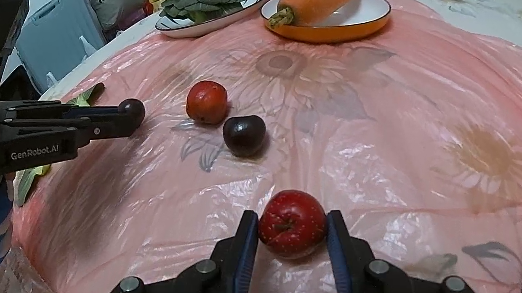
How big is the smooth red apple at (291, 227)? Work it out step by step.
Physical size ~ 2.9 cm
Edge pixels: (277, 254), (310, 195)
Apparent size = sqrt((310 - 277)**2 + (254 - 195)**2) = 68 px
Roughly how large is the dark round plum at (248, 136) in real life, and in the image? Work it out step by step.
Physical size ~ 2.8 cm
Edge pixels: (223, 138), (265, 135)
Apparent size = sqrt((265 - 223)**2 + (138 - 135)**2) = 42 px
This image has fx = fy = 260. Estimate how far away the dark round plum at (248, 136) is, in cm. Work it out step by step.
Depth = focal length * physical size / apparent size = 260 * 2.8 / 42 = 17.3 cm
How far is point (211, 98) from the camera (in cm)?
18.8
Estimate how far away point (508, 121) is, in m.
0.157
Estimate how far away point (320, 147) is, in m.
0.167
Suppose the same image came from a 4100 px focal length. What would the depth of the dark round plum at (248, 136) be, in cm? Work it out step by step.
Depth = focal length * physical size / apparent size = 4100 * 2.8 / 42 = 273.3 cm
